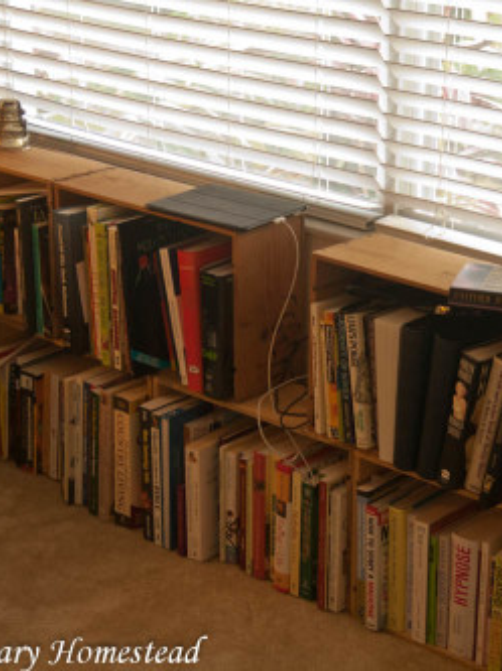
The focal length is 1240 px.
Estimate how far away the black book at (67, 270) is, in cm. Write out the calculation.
Edge pixels: (69, 207), (72, 348)
True span ≈ 36.3 cm
Span in the image = √((72 − 69)² + (348 − 207)²) = 141 px
Depth = focal length × true span ÷ span in the image = 1240 × 36.3 ÷ 141 = 319.2 cm
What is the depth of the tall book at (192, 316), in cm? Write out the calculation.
Edge pixels: (201, 241), (201, 393)
True span ≈ 36.1 cm
Span in the image = 393 − 241 = 152 px
Depth = focal length × true span ÷ span in the image = 1240 × 36.1 ÷ 152 = 294.5 cm
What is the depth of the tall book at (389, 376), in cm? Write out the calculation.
Edge pixels: (410, 308), (378, 456)
True span ≈ 32.3 cm
Span in the image = √((410 − 378)² + (456 − 308)²) = 151 px
Depth = focal length × true span ÷ span in the image = 1240 × 32.3 ÷ 151 = 265.2 cm
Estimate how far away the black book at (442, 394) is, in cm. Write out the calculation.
Edge pixels: (474, 317), (416, 470)
True span ≈ 33.8 cm
Span in the image = √((474 − 416)² + (470 − 317)²) = 164 px
Depth = focal length × true span ÷ span in the image = 1240 × 33.8 ÷ 164 = 255.6 cm
